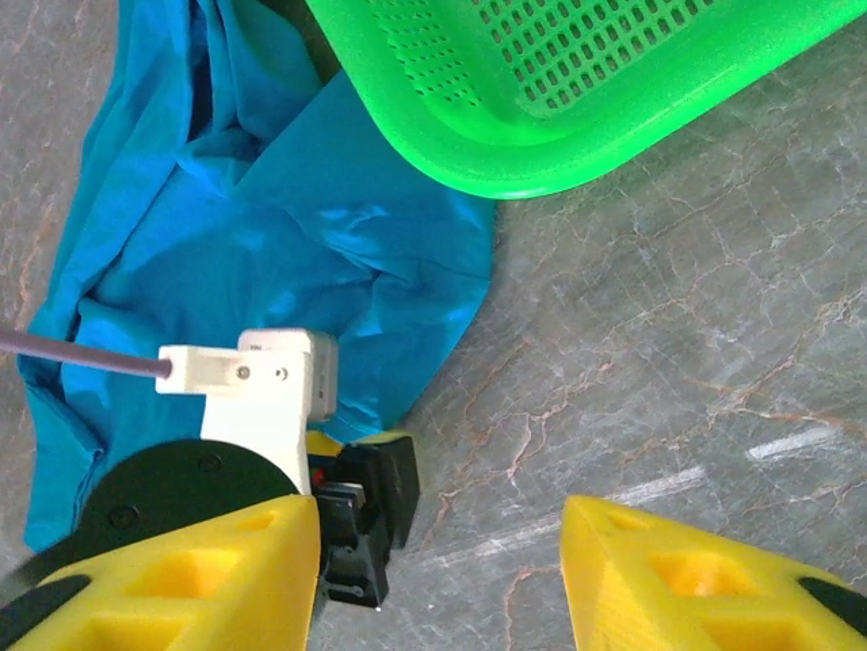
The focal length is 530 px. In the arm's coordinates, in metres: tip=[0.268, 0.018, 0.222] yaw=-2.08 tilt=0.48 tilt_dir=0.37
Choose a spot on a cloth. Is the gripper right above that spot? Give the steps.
Cloth: at (293, 227)
Spot straight below the gripper: (585, 331)
Error right in the picture ≈ -0.172 m
Error up in the picture ≈ 0.056 m
Picture right, in the arm's axes = (cos(yaw), sin(yaw)) = (cos(-2.08), sin(-2.08)) = (-0.487, -0.873)
Picture up, in the arm's axes = (-sin(yaw), cos(yaw)) = (0.873, -0.487)
Move = error right · picture right + error up · picture up = -0.172 · (-0.487, -0.873) + 0.056 · (0.873, -0.487) = (0.133, 0.123) m
Goal = tip + move = (0.268, 0.018) + (0.133, 0.123) = (0.401, 0.141) m
Distance to move = √(0.133² + 0.123²) = 0.181 m
Lined up (within 0.02 m)? 0.181 ≥ 0.02, so no
